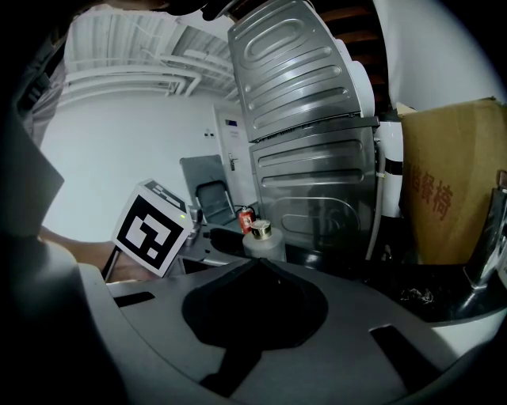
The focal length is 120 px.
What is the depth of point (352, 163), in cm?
31.0
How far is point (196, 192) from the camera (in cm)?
149.3
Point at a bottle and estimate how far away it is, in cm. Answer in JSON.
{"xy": [264, 240], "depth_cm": 16.3}
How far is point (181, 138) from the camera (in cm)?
143.3
